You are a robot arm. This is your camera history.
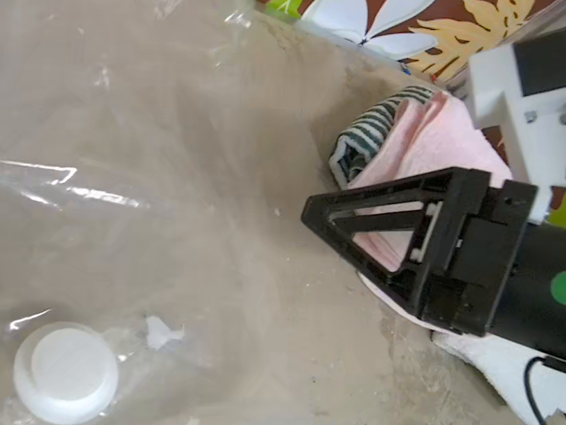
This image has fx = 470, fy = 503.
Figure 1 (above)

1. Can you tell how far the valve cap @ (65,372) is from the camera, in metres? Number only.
0.217
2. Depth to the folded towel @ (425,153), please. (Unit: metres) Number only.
0.497
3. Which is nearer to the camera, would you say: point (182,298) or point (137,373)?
point (137,373)
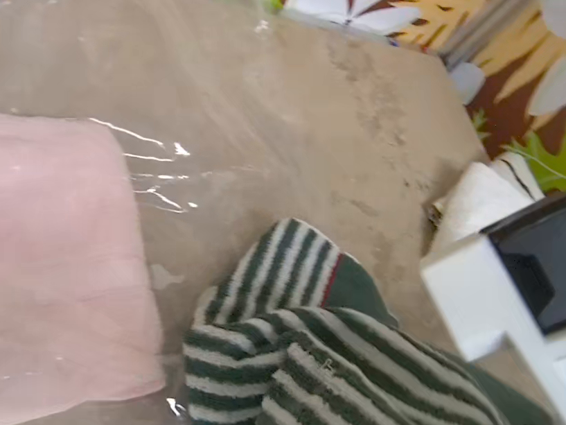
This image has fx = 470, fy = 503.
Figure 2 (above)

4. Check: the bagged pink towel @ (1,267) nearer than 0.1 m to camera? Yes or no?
no
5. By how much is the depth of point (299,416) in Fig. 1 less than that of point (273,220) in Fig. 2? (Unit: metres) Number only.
0.103
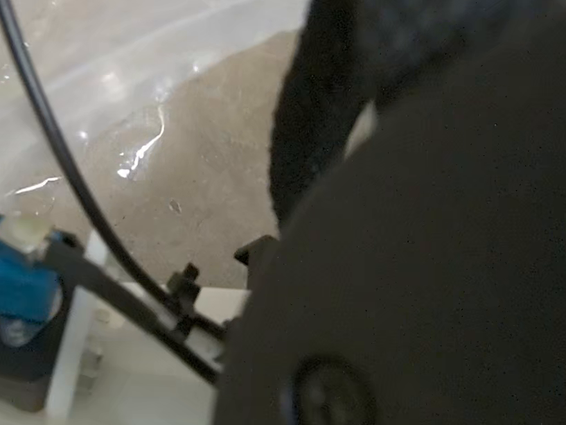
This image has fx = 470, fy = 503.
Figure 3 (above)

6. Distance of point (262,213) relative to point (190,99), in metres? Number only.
0.085
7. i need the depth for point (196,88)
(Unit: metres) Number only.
0.307
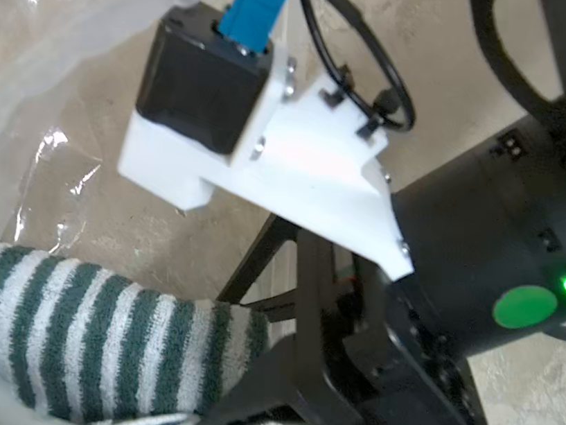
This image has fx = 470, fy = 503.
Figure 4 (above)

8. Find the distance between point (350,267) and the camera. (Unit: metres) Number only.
0.148
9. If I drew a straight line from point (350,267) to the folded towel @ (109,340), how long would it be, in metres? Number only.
0.093
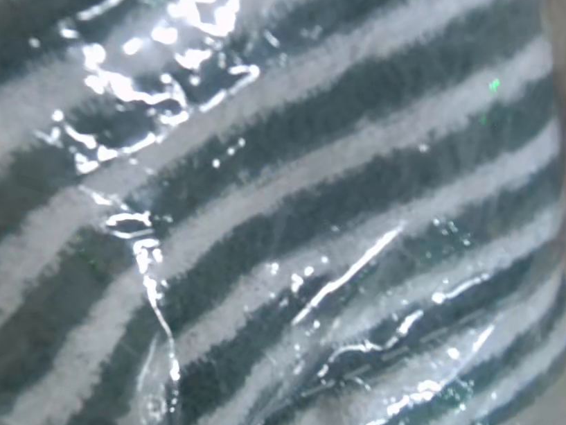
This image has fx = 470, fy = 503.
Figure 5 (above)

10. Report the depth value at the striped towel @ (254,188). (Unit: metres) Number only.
0.076
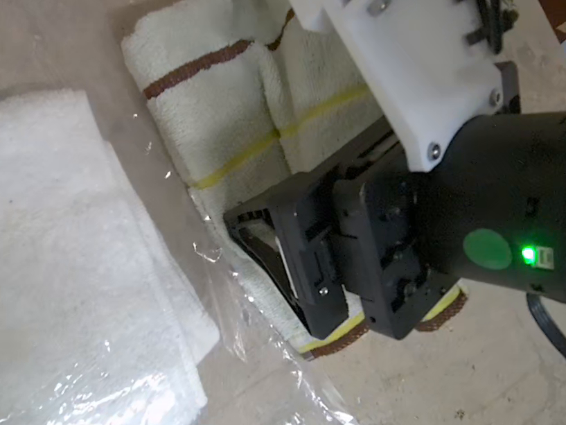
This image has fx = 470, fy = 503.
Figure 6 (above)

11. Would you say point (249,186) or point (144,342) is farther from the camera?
point (249,186)
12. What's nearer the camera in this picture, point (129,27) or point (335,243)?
point (335,243)
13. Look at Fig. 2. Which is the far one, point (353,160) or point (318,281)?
point (353,160)
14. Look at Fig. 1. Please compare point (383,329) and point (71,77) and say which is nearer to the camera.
point (71,77)
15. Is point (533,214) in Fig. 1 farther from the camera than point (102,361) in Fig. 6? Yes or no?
yes
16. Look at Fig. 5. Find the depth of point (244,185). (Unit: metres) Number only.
0.074
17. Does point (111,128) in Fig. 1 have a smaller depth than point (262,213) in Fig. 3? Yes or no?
no
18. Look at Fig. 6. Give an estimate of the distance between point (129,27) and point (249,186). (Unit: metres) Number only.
0.110
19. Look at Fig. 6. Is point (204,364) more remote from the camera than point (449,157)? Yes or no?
yes
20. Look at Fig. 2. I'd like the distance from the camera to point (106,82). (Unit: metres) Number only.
0.417
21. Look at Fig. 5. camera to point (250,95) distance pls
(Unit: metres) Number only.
0.071
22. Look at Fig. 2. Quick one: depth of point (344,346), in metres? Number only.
0.276
